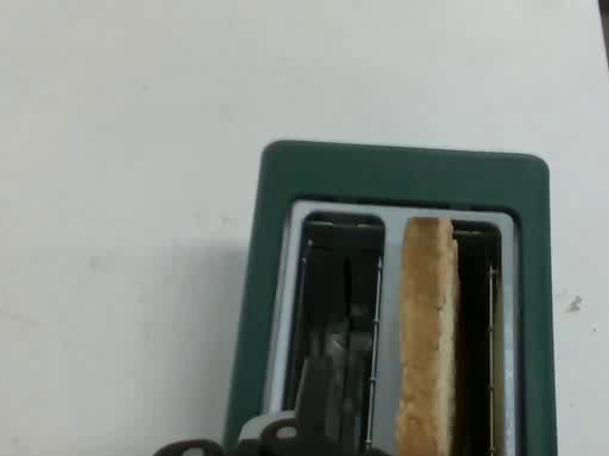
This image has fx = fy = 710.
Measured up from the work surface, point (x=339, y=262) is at 11.5 centimetres.
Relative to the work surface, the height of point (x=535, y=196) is 15.6 centimetres.
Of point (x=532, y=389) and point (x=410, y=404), point (x=410, y=404) is higher.
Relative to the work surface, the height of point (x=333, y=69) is 0.0 centimetres.
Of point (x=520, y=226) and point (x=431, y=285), point (x=520, y=226) is lower.
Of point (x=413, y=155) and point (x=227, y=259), point (x=413, y=155) is higher.
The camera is 42.4 centimetres above the work surface.
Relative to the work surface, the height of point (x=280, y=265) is 14.5 centimetres.
